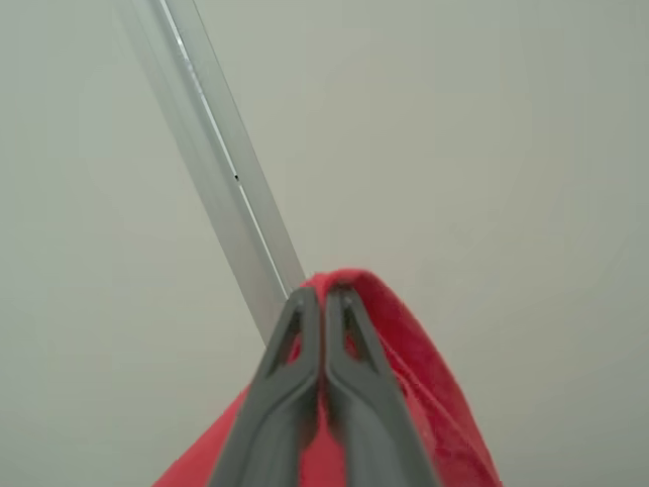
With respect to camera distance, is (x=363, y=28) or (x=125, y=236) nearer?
(x=363, y=28)

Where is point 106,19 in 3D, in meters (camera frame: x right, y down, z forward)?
(-0.217, -0.223, 0.490)

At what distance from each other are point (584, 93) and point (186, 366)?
48.2cm

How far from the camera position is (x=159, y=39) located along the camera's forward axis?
0.47m

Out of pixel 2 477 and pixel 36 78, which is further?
pixel 2 477

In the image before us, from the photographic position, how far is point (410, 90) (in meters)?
0.41

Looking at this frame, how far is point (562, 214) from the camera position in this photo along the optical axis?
0.39 meters

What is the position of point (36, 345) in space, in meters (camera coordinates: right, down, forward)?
(-0.404, 0.143, 0.673)

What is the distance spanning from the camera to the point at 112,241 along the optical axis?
1.867 feet

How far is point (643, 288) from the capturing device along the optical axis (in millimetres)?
379

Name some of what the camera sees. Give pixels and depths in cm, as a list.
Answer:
- pale wall (619, 153): 36.4 cm

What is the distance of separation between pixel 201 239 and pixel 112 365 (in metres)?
0.24

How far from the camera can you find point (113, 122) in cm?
52.2

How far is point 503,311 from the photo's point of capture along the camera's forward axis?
0.42m

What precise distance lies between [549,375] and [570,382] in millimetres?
17

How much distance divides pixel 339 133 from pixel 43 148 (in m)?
0.37

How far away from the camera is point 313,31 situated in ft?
1.39

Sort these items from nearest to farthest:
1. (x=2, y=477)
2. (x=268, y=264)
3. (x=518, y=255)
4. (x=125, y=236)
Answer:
(x=518, y=255)
(x=268, y=264)
(x=125, y=236)
(x=2, y=477)
